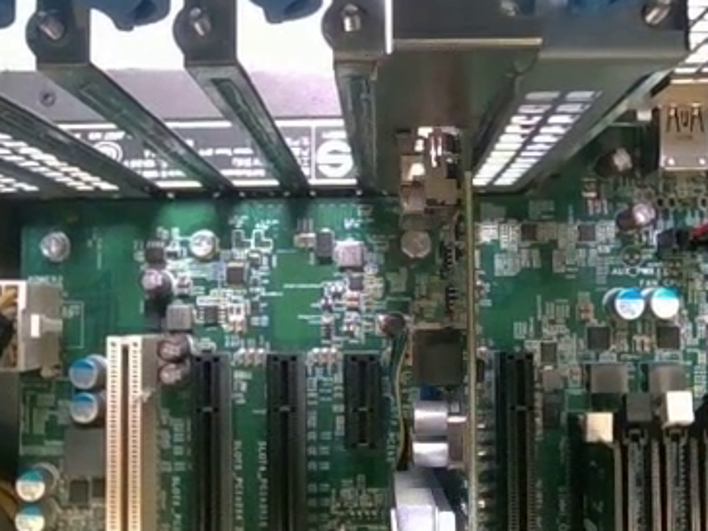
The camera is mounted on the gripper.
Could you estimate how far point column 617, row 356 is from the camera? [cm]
From the lens, point column 617, row 356 is about 20.7 cm away.
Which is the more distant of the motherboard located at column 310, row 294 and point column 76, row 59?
When the motherboard located at column 310, row 294 and point column 76, row 59 are compared by camera distance, the farther is the motherboard located at column 310, row 294.
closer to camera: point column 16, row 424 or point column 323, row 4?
Between point column 16, row 424 and point column 323, row 4, the one more in the foreground is point column 323, row 4.
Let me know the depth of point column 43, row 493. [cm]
Relative to the camera, point column 43, row 493 sits at a depth of 20.4 cm.
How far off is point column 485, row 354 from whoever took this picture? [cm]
The estimated depth of point column 485, row 354 from the camera is 20.8 cm.
